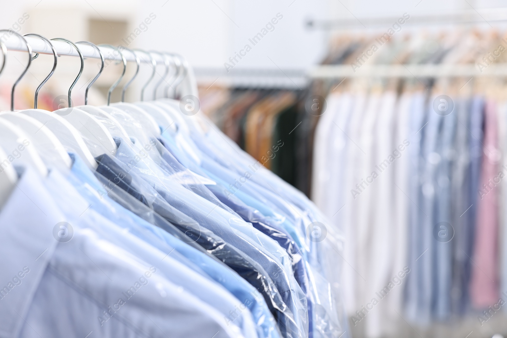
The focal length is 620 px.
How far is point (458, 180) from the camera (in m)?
2.162
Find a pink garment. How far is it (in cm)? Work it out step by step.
Location: (486, 220)
Edges: (482, 308), (493, 103)
Apparent span = sqrt((493 - 482)^2 + (308 - 103)^2) = 205 px
True span: about 72.0 cm
Depth = focal length * true span / apparent span = 620 * 72.0 / 205 = 217.8 cm
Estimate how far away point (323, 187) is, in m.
2.266
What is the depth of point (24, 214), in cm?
99.3
